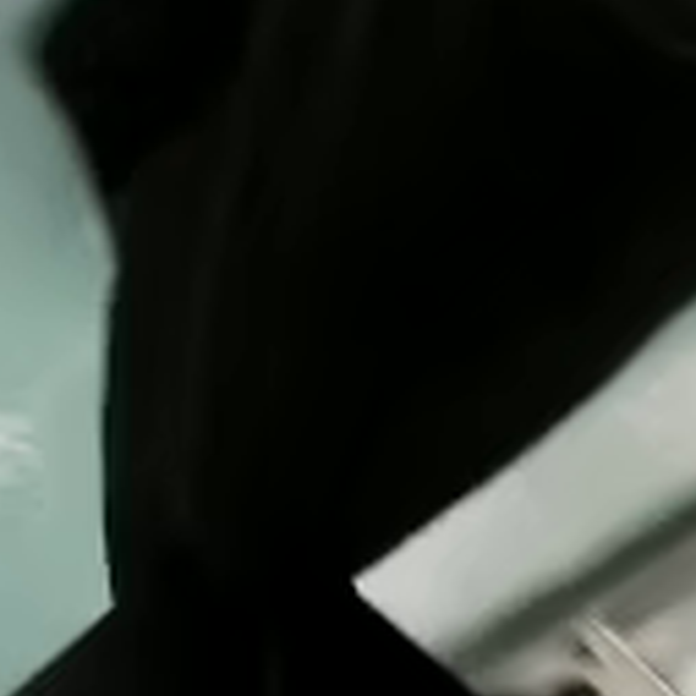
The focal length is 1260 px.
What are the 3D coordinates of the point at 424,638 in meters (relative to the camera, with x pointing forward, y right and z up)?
(0.496, 0.029, -0.113)

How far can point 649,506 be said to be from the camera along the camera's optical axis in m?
0.470

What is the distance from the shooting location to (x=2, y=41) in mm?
440

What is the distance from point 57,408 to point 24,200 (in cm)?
8.3

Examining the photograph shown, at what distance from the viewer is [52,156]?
1.477ft

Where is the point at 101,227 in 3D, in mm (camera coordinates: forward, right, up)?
(453, -90, 44)

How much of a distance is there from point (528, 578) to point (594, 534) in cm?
3.0

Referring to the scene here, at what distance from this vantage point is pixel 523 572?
48.3cm

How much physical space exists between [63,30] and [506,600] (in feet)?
0.878

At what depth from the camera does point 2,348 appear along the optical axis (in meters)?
0.475

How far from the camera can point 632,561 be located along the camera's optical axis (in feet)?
1.567

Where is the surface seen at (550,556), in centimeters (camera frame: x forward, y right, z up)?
(48.0, 7.5, -7.8)

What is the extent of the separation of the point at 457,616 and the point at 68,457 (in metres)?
0.163

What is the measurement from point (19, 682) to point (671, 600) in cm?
26.8

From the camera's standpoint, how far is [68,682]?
0.136m

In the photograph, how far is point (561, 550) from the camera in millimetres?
479

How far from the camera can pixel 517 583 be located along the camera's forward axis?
1.591 feet

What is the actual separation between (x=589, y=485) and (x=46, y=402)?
207mm
